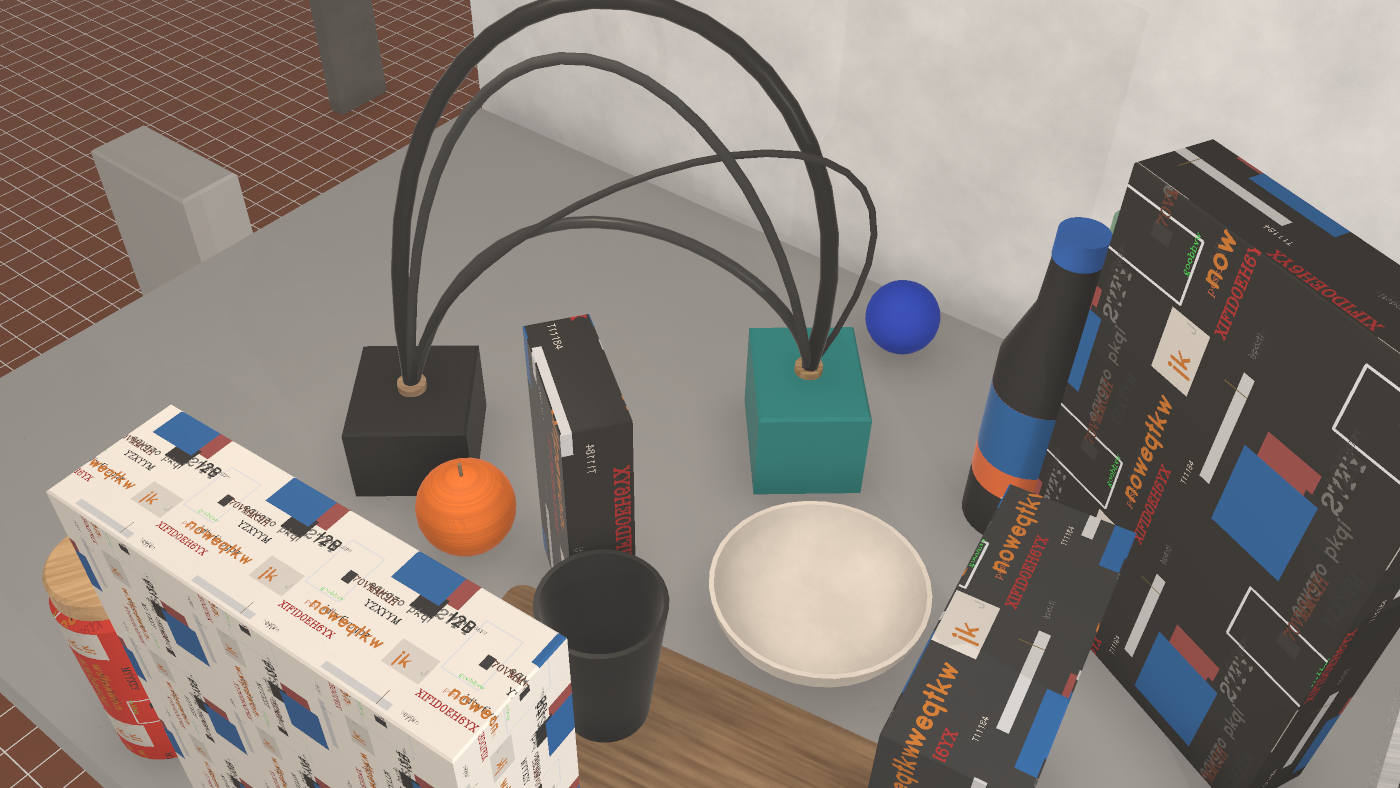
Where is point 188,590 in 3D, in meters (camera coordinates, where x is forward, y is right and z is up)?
(0.398, -0.164, -0.063)

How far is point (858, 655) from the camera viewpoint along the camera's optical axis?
753 millimetres

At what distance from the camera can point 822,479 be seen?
2.766ft

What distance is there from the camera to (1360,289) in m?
0.535

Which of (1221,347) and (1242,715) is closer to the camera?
(1221,347)

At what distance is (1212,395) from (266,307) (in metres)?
0.709

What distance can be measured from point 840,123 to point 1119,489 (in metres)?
0.414

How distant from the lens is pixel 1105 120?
846mm

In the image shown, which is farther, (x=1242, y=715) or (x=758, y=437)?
(x=758, y=437)

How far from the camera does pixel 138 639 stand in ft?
1.531

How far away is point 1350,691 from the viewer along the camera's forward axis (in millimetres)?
642

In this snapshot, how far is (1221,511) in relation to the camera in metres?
0.624

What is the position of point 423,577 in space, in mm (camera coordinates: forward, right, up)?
(400, -89, -59)

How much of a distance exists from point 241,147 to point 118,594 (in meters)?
2.260

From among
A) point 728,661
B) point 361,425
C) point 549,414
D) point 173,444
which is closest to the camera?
point 173,444

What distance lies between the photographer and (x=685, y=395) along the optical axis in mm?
924

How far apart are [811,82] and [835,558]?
39.4 cm
